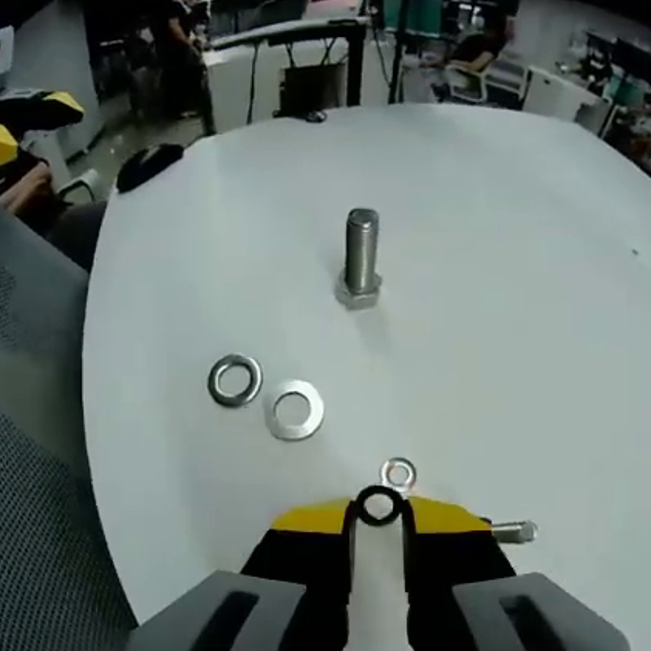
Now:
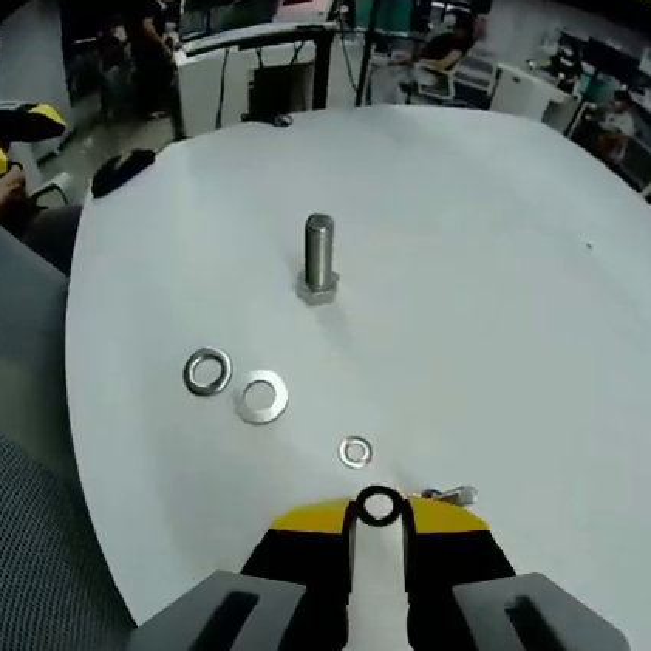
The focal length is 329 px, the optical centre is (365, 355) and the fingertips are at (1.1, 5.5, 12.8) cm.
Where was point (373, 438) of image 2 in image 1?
[417, 459]
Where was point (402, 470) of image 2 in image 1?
[449, 494]
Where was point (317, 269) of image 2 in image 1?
[359, 270]
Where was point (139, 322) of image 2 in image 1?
[163, 322]
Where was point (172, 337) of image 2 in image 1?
[198, 339]
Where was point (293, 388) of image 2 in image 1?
[330, 401]
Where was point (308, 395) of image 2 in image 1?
[347, 406]
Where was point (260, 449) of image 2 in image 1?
[292, 467]
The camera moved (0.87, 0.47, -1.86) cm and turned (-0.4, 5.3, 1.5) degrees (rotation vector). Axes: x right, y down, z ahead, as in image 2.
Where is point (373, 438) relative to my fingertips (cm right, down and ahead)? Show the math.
Same point in image 1: (417, 459)
Lens distortion: too large to triangulate
Depth ≈ 19.6 cm
Right of the camera = (x - centre x) · depth / focal length = (373 - 365) · 19.6 / 329 = 0.5 cm
Down from the camera = (y - centre y) · depth / focal length = (438 - 355) · 19.6 / 329 = 4.9 cm
From the fingertips = (right, down, depth) - fingertips = (0.5, 4.9, 19.6) - (1.1, 5.5, 12.8) = (-0.6, -0.6, 6.8) cm
If I closed now, would that point be between the fingertips? no
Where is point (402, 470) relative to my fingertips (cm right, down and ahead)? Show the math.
Same point in image 1: (449, 494)
Lens distortion: too large to triangulate
Depth ≈ 18.8 cm
Right of the camera ≈ 2.2 cm
Down from the camera ≈ 6.9 cm
From the fingertips = (right, down, depth) - fingertips = (2.2, 6.9, 18.8) - (1.1, 5.5, 12.8) = (1.1, 1.4, 6.0) cm
If I closed now, would that point be between the fingertips? no
